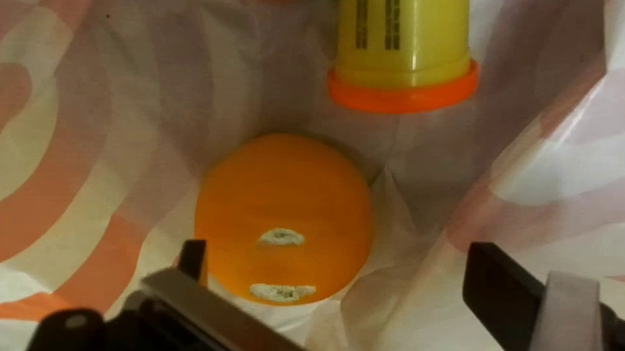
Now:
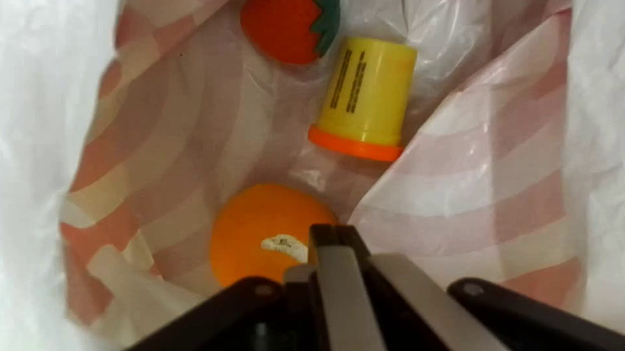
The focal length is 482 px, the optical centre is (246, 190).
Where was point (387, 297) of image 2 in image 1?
on the gripper
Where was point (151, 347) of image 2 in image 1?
on the gripper
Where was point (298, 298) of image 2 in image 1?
on the gripper
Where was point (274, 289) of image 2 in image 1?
on the gripper
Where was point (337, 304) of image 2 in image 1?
on the gripper
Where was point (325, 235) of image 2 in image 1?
on the gripper
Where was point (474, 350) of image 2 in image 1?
on the gripper
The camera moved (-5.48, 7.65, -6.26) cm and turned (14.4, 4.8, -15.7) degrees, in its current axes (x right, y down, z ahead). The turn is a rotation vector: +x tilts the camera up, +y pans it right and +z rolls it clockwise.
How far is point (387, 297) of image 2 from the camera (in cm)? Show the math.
Same point in image 1: it moves with the camera, so can't triangulate
Estimated depth ≈ 12.3 cm
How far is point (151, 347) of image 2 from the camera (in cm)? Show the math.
Same point in image 1: it moves with the camera, so can't triangulate
Estimated depth ≈ 9.6 cm
